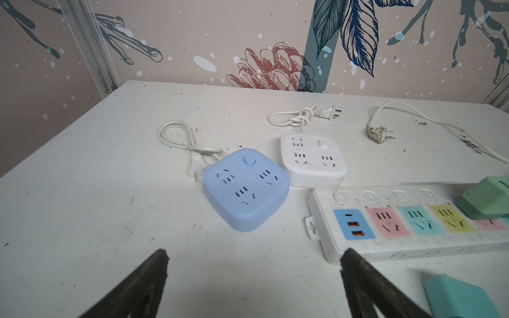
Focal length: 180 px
Camera frame vertical offset sign from the tool axis for the teal plug located at (456, 298) = down
fingertip plane to the teal plug located at (456, 298) (mm) = 24
the teal plug located at (456, 298) lateral side vs the fingertips = right
